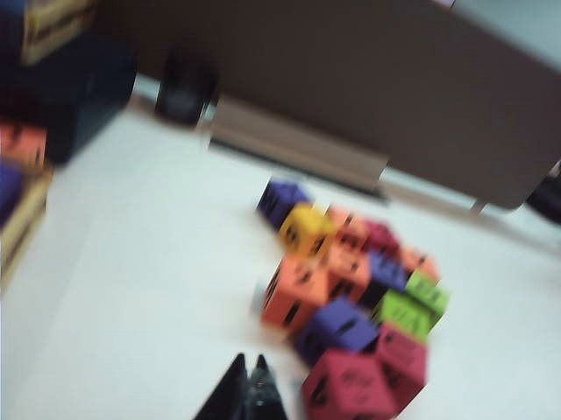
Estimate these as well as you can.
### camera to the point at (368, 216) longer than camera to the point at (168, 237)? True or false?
true

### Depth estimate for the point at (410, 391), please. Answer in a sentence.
Judging by eye, the point at (410, 391) is 358 millimetres from the camera.

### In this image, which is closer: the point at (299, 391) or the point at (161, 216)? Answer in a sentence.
Measured from the camera, the closer of the point at (299, 391) and the point at (161, 216) is the point at (299, 391).

